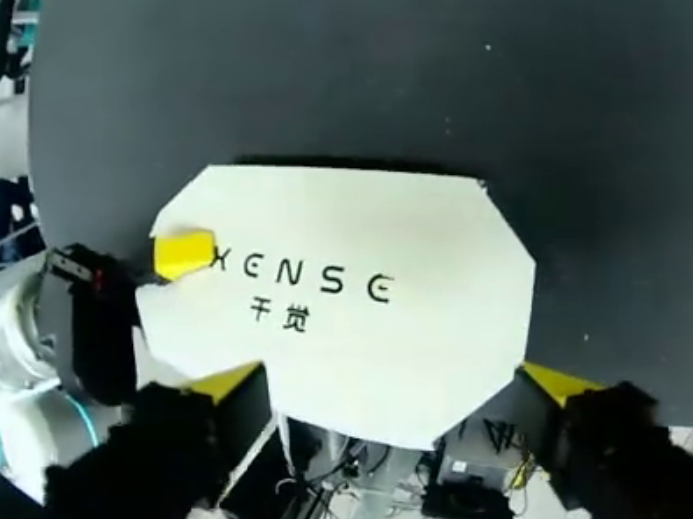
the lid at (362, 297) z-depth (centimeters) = 19.7
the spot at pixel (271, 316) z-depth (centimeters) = 21.2
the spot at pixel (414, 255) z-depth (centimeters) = 19.6
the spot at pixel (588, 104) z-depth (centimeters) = 17.4
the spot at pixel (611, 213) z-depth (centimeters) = 19.1
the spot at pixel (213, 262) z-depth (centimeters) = 23.6
